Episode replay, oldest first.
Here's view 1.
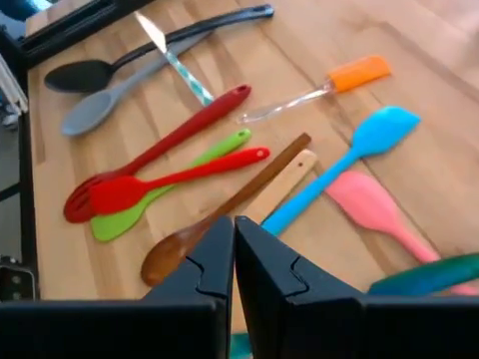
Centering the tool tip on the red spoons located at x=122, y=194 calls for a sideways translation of 10.7 cm to the left.
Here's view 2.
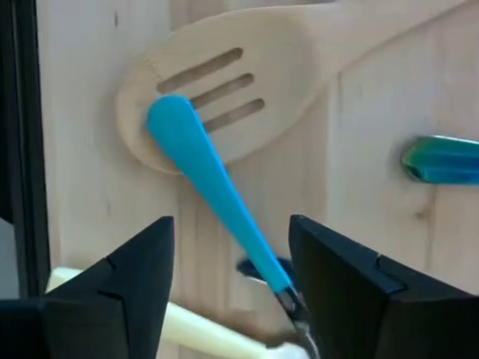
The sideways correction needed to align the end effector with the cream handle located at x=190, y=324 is 1.9 cm to the left.
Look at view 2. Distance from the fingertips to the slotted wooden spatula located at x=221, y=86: 7.1 cm.
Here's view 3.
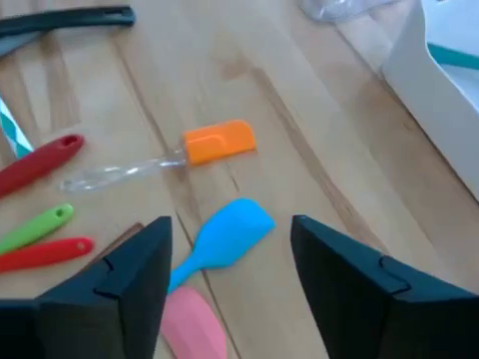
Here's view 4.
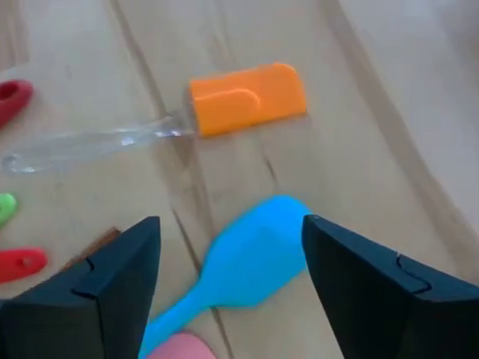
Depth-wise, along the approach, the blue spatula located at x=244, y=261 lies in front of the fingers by 4.2 cm.
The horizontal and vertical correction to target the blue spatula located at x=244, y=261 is 0.8 cm to the right and 4.1 cm down.
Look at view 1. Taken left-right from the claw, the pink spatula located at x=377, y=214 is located 13.6 cm to the right.
